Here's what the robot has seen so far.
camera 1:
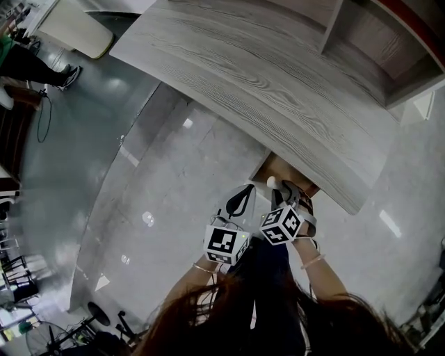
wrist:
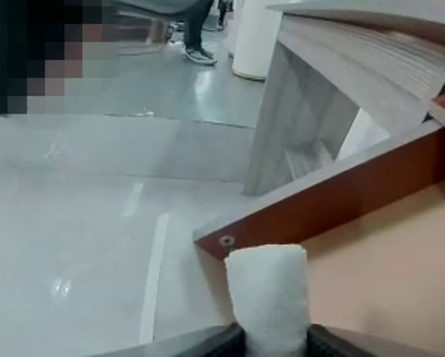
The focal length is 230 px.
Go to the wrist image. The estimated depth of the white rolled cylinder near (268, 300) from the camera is 9 cm.
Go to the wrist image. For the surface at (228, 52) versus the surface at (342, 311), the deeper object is the surface at (228, 52).
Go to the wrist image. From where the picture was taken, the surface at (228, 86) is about 128 cm away.
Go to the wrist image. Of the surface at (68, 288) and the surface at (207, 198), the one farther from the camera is the surface at (207, 198).
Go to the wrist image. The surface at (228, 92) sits 119 cm from the camera.
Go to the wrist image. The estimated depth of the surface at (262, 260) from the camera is 9 cm.
